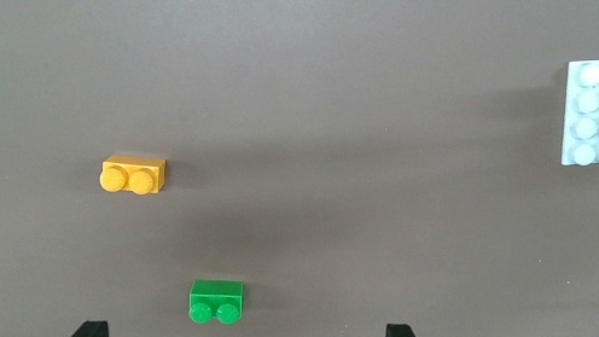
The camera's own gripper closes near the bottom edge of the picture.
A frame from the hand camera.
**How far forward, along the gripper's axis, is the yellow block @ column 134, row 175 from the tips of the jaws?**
35.3 cm.

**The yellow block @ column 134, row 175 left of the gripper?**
Yes.

